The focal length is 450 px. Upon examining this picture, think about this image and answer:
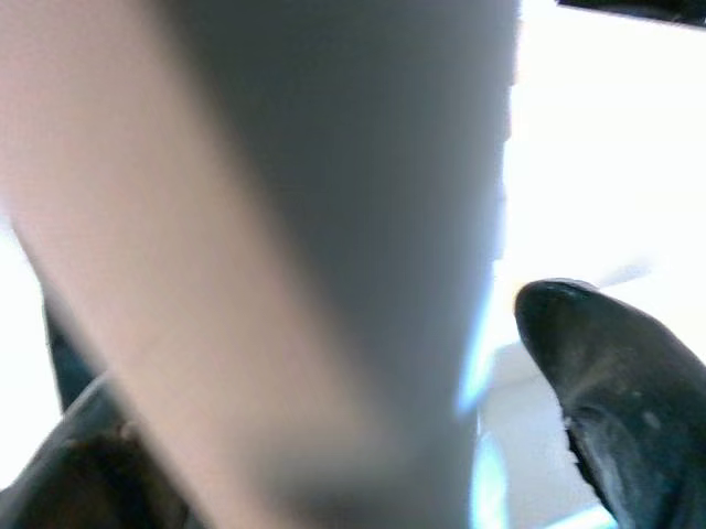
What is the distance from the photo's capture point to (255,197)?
10.4cm

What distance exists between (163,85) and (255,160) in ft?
0.083

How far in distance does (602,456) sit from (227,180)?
9.0cm

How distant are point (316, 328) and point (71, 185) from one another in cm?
5.9

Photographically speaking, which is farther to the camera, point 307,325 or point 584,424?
point 307,325

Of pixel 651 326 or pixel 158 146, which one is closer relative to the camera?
pixel 651 326

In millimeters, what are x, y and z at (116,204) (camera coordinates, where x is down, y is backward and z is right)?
(-13, -108, -58)

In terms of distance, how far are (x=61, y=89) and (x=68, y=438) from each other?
0.071m

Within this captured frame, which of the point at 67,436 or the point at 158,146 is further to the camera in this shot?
the point at 158,146

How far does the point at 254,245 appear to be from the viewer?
0.102 m

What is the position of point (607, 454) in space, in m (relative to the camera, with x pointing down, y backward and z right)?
(0.029, -0.065, 0.037)

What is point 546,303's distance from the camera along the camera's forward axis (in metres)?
0.076

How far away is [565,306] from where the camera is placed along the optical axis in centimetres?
8.0

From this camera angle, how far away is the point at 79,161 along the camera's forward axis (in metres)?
0.098

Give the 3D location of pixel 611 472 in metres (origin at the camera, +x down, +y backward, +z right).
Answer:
(0.031, -0.064, 0.038)

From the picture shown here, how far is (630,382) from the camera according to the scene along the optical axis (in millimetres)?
65

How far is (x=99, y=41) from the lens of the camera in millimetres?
79

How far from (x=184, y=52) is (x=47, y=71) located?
3.9cm

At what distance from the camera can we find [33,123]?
0.094 metres

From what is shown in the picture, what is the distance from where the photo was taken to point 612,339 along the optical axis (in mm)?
71
